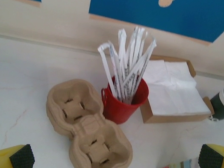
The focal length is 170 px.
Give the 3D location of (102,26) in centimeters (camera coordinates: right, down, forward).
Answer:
(-3.0, -17.2, 50.8)

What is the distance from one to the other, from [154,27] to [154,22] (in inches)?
0.75

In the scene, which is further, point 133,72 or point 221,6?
point 221,6

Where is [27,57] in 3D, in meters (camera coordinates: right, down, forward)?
(-0.246, -0.077, 0.488)

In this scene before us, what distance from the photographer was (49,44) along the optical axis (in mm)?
540

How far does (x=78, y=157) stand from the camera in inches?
11.42

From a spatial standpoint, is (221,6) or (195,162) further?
(221,6)

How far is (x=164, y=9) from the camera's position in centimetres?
46.5

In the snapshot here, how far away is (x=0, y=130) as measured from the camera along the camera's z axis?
365 millimetres

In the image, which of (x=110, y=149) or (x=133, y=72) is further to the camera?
(x=133, y=72)

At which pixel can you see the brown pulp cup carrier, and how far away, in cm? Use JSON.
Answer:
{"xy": [88, 138], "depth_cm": 33.1}

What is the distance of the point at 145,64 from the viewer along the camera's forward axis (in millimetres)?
371

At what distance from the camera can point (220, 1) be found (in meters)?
0.448

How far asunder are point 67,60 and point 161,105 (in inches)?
12.20

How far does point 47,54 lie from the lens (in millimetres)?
513

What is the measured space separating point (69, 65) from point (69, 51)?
5.9 cm

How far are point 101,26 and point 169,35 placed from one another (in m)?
0.218

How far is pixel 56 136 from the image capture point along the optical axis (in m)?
0.388
